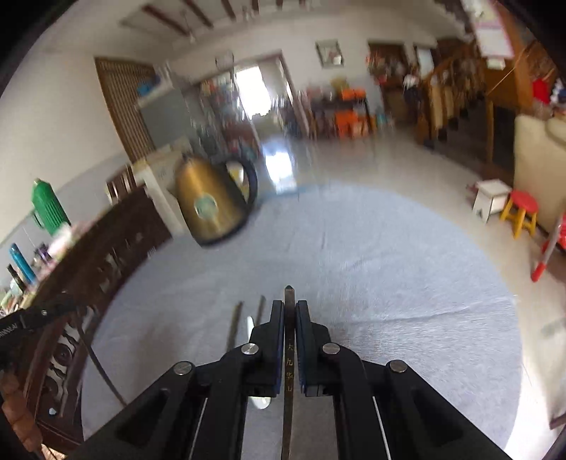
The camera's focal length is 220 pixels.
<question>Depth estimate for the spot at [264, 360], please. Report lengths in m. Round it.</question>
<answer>It's roughly 0.08 m from the lens.</answer>
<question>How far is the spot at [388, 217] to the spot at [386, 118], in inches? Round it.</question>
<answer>Best guess: 174 in.</answer>
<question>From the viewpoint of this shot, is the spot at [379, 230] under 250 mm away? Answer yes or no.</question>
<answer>no</answer>
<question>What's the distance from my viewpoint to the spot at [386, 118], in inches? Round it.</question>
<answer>I'd estimate 137 in.</answer>
